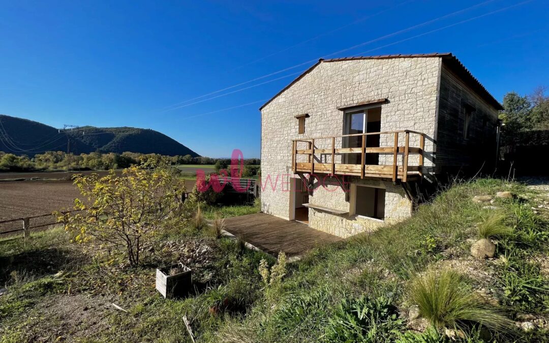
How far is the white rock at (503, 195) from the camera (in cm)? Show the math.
Endpoints: (495, 194), (513, 194)
Actual size ~ 38.5 cm
Size in pixels = 513 - 495 = 18 px
Focal length ~ 210 px
Distance from the camera = focal length * actual size / size in pixels = 210 * 38.5 / 18 = 449.2 cm
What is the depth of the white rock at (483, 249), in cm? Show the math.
Endpoints: (470, 248), (496, 248)
Actual size ~ 36.6 cm
Size in pixels = 496 - 470 = 26 px
Distance from the camera = focal length * actual size / size in pixels = 210 * 36.6 / 26 = 295.6 cm
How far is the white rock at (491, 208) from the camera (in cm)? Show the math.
Endpoints: (482, 207), (499, 208)
Actual size ~ 33.8 cm
Size in pixels = sqrt((499 - 482)**2 + (208 - 207)**2) = 17 px
Distance from the camera = focal length * actual size / size in pixels = 210 * 33.8 / 17 = 417.5 cm
